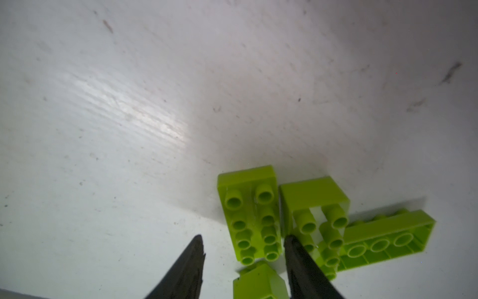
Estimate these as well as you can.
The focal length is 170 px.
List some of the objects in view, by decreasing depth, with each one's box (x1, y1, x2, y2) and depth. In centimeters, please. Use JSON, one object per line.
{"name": "green toy building block", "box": [233, 261, 289, 299], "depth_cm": 12.3}
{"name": "green toy building block", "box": [337, 209, 435, 271], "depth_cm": 11.0}
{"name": "green toy building block", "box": [217, 165, 282, 265], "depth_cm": 9.1}
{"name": "green toy building block", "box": [279, 176, 350, 280], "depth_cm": 8.7}

